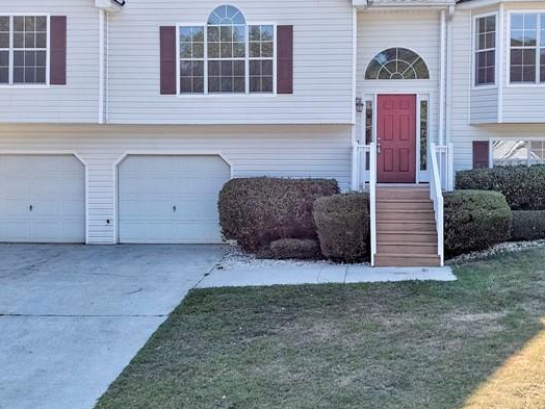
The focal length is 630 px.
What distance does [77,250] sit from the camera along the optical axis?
47.1 ft

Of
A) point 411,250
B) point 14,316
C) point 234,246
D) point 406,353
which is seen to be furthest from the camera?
point 234,246

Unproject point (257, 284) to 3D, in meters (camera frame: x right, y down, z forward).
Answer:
(-0.24, 1.31, 10.56)

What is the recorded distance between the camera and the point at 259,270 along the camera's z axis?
11747 mm

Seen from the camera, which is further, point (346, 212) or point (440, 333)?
point (346, 212)

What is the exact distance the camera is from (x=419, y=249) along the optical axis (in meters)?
11.8

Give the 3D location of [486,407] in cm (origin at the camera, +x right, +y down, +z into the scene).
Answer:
(192, 181, 571)

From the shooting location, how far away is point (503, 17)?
44.9 ft

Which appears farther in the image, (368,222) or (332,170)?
(332,170)

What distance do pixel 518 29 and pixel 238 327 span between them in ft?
31.9

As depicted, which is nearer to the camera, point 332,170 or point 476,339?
point 476,339

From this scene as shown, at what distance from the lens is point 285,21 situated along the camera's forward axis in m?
13.5

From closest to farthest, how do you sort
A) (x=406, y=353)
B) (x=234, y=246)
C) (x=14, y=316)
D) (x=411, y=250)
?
(x=406, y=353)
(x=14, y=316)
(x=411, y=250)
(x=234, y=246)

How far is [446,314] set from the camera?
8359 mm

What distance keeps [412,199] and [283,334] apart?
6.13m

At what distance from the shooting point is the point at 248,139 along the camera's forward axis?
14.6 metres

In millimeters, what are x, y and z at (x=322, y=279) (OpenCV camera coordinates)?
(858, 1247, 10674)

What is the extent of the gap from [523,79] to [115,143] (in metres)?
9.44

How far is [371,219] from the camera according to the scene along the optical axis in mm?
11886

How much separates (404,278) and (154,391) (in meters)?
5.09

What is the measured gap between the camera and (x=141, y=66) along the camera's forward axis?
45.4 feet

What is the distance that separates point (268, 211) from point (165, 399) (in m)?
6.94

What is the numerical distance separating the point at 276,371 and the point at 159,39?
9.09 metres
